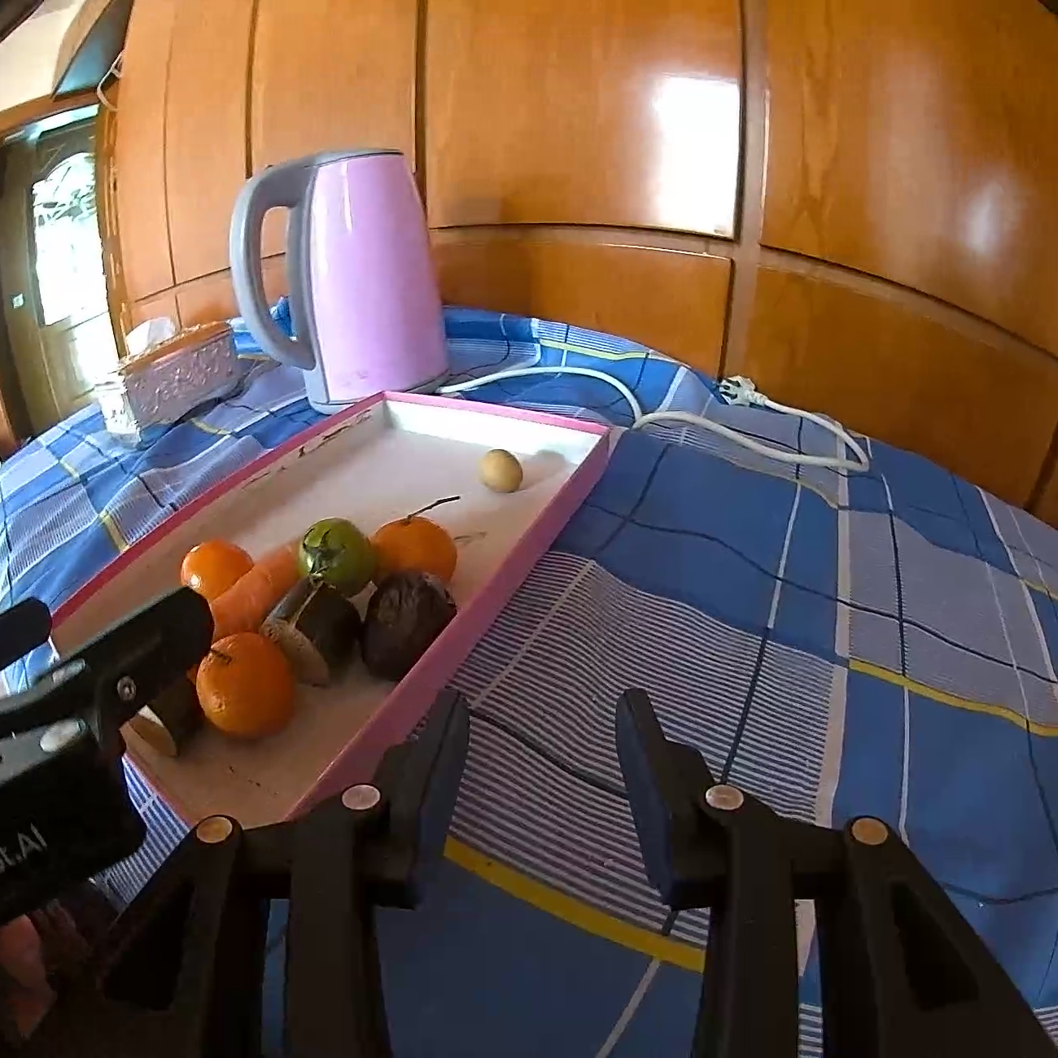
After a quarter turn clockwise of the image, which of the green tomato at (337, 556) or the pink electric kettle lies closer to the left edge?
the green tomato
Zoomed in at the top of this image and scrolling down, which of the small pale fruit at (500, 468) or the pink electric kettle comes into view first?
the pink electric kettle
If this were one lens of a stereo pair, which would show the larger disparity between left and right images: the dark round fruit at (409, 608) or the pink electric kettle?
the dark round fruit
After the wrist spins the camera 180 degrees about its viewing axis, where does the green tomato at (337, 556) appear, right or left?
right
